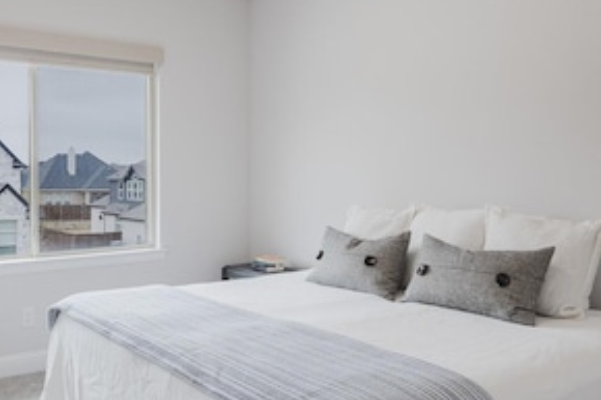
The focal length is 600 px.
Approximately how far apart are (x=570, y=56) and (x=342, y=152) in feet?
4.70

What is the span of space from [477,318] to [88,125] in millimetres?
2680

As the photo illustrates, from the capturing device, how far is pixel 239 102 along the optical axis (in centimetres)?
450

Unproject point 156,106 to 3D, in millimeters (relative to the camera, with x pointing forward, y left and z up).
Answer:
(4075, 1017, 654)

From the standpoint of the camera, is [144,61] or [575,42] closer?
[575,42]

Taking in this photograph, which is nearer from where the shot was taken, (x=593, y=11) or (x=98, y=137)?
(x=593, y=11)

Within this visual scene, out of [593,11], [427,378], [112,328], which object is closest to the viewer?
[427,378]

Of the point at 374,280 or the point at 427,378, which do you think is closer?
the point at 427,378

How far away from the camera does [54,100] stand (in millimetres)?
3655

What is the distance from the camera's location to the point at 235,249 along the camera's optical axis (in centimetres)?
452

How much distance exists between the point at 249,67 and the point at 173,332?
9.52ft

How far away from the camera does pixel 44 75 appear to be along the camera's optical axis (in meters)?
3.59

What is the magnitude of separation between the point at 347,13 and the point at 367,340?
2391 mm

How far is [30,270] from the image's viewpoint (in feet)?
11.4

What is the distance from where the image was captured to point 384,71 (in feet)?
11.8

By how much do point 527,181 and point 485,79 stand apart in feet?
1.80

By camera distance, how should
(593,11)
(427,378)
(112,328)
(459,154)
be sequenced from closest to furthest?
(427,378), (112,328), (593,11), (459,154)

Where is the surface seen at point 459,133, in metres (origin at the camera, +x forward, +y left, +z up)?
(3.26, -0.80, 0.35)

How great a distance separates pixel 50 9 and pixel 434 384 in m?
3.11

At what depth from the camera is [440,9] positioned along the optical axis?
3.32 m

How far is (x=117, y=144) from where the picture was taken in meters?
3.99

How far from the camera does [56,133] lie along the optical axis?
3684 millimetres

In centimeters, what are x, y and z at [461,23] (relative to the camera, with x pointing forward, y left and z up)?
(323, -81, 92)
